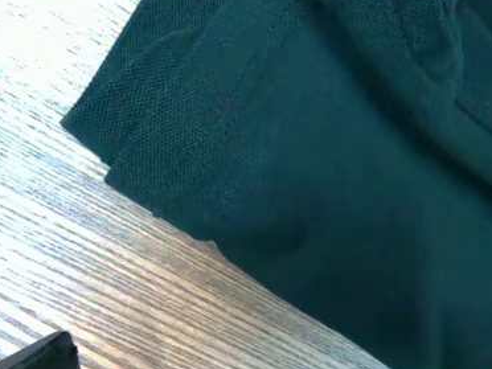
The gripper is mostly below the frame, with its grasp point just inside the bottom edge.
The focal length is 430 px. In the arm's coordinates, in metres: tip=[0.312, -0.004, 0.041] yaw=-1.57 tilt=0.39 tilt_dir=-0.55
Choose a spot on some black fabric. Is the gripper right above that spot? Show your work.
Black fabric: pixel (418, 127)
Spot straight below the gripper: (253, 280)
Error right in the image ≈ 0.058 m
Error up in the image ≈ 0.053 m
Image right, in the arm's axes = (cos(yaw), sin(yaw)) = (cos(-1.57), sin(-1.57)) = (0.001, -1.000)
Image up, in the arm's axes = (-sin(yaw), cos(yaw)) = (1.000, 0.001)
Move = error right × image right + error up × image up = 0.058 × (0.001, -1.000) + 0.053 × (1.000, 0.001) = (0.053, -0.058) m
Goal = tip + move = (0.312, -0.004) + (0.053, -0.058) = (0.365, -0.062) m
Distance to move = √(0.053² + (-0.058)²) = 0.079 m
Lined up (within 0.02 m)? 0.079 ≥ 0.02, so no
